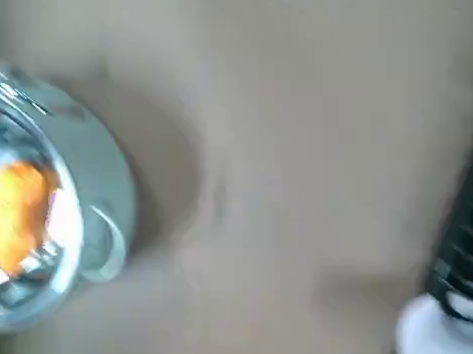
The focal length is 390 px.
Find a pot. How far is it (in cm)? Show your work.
Position in the image: (99, 169)
Endpoints: (28, 77), (28, 326)
Span in the image = 326 - 77 = 249 px
Actual span ~ 25.8 cm
Distance from the camera = focal length * actual span / span in the image = 390 * 25.8 / 249 = 40.4 cm
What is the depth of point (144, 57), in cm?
42.7
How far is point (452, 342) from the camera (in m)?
0.394
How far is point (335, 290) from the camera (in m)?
0.456
